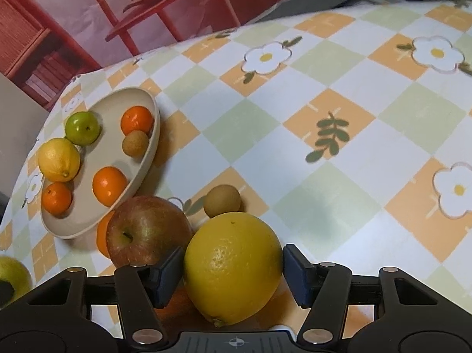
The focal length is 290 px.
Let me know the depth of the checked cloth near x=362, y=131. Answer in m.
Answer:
0.205m
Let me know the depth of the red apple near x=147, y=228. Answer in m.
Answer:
0.178m
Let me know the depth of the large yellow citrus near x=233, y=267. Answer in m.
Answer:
0.124m
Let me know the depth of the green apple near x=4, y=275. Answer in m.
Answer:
0.158m
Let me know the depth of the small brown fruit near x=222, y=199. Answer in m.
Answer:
0.205m
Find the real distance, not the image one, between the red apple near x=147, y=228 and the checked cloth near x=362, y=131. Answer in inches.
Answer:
6.7in
